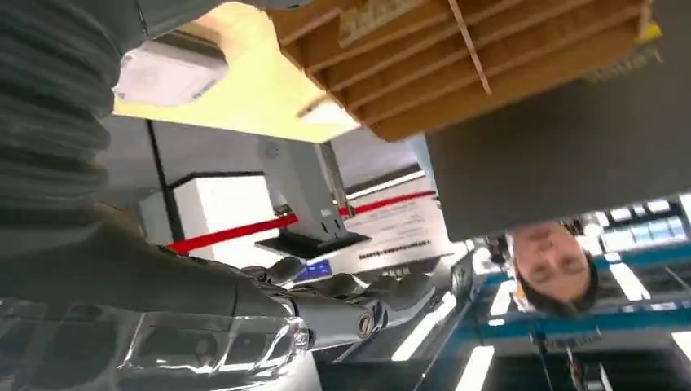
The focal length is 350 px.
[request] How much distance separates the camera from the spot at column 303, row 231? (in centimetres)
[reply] 159.0 centimetres
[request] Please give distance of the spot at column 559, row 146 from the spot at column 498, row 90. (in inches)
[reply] 3.1 inches
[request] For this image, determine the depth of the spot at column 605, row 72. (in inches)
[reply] 12.1 inches
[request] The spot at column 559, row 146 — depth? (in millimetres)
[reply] 318 millimetres
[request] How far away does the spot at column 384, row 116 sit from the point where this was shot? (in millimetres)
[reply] 323 millimetres
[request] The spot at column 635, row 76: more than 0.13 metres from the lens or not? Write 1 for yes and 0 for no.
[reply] 1
